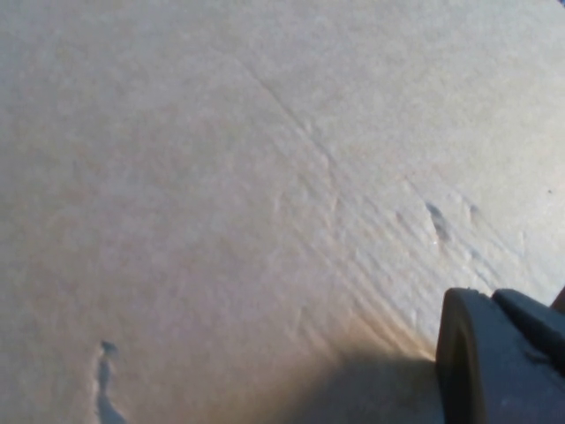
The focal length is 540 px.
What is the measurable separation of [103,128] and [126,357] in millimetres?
47

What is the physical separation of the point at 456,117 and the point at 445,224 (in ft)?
0.13

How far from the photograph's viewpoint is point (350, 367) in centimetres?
10.7

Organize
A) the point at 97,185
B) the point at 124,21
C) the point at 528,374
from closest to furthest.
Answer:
the point at 528,374 → the point at 97,185 → the point at 124,21

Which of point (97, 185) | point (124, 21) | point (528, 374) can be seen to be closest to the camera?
point (528, 374)

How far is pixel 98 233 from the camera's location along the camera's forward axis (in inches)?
3.91

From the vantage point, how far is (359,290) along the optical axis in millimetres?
116

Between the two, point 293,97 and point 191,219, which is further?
point 293,97

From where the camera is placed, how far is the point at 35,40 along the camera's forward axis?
0.11m

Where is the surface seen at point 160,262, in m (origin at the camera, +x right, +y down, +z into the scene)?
(-0.023, 0.009, 0.101)

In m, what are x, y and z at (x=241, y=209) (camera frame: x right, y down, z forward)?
(-0.009, -0.002, 0.114)

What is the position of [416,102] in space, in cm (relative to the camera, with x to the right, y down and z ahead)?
(3.8, -3.3, 15.4)

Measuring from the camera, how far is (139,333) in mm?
94

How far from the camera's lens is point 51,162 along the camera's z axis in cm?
10.3

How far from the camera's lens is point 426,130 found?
5.91 inches

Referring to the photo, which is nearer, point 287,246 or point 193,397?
point 193,397

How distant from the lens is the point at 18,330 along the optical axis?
87 mm

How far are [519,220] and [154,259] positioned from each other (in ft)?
0.33

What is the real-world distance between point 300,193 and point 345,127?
0.088 ft

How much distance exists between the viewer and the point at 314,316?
109 millimetres

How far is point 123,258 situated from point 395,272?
0.06 metres

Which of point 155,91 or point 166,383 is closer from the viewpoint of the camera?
point 166,383
